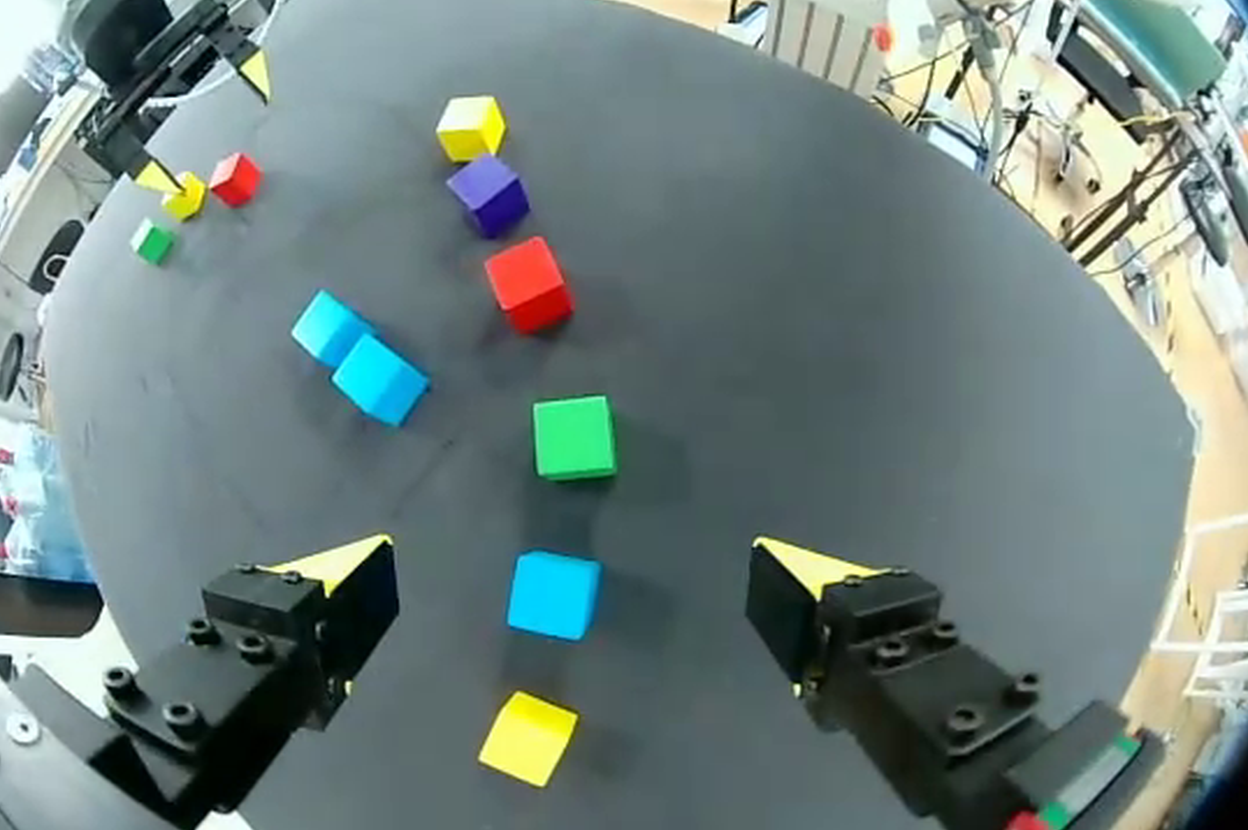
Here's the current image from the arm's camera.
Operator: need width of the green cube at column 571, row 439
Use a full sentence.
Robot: A gripper closing on the green cube at column 571, row 439 needs an opening of about 0.03m.
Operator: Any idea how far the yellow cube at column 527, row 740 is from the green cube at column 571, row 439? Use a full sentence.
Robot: The green cube at column 571, row 439 lies at a distance from the yellow cube at column 527, row 740 of about 0.13m.
